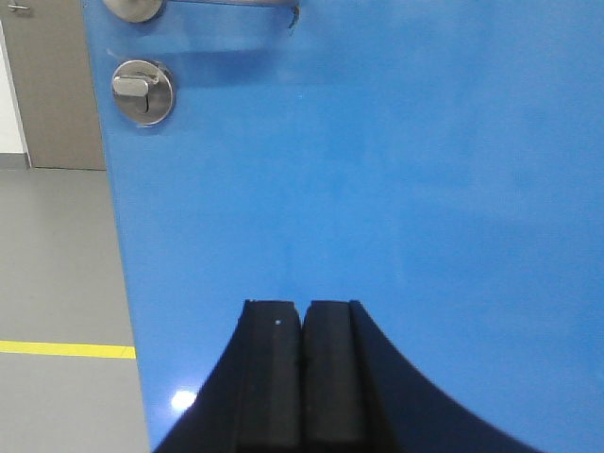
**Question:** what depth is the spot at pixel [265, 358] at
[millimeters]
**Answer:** approximately 92 mm

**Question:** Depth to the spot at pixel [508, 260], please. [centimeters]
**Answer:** approximately 43.0 cm

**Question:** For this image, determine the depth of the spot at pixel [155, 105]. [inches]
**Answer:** approximately 15.1 in

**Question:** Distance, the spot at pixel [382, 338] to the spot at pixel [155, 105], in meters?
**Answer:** approximately 0.334 m

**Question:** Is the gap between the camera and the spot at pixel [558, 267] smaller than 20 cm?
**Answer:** no

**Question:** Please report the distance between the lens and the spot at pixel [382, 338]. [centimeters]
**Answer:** approximately 10.1 cm

